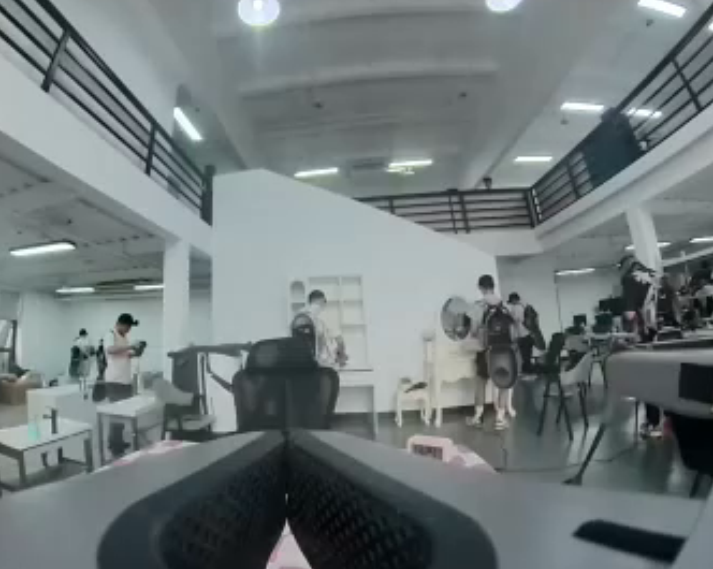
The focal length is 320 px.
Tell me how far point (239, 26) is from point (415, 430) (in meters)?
6.66

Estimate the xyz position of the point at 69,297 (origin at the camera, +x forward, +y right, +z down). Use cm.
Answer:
(544.7, -626.0, 36.1)

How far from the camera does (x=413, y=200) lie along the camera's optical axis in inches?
257.60

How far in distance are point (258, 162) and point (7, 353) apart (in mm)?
7480

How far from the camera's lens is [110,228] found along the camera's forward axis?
11.171ft

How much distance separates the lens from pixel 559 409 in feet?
11.10

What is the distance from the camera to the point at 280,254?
4.36m

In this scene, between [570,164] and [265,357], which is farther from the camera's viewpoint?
[570,164]

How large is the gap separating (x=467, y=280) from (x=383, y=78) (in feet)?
14.96

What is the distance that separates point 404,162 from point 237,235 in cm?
639.0

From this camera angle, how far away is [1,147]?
1.16 meters

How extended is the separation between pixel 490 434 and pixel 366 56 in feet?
21.18

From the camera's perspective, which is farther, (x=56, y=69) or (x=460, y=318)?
(x=460, y=318)

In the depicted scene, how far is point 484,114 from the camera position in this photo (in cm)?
749.4

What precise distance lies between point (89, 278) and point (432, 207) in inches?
280.49

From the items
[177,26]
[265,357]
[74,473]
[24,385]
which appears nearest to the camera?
[265,357]

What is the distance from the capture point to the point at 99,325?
555.7 centimetres

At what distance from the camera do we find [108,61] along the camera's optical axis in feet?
7.54

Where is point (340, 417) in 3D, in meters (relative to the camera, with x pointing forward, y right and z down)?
(4.117, -0.167, 1.736)

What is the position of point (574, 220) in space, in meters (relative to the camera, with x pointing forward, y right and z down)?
(5.462, 3.906, -1.083)

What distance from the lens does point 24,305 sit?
4.71 metres

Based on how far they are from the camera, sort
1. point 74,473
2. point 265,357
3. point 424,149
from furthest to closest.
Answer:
point 424,149, point 74,473, point 265,357

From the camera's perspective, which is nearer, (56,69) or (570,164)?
(56,69)
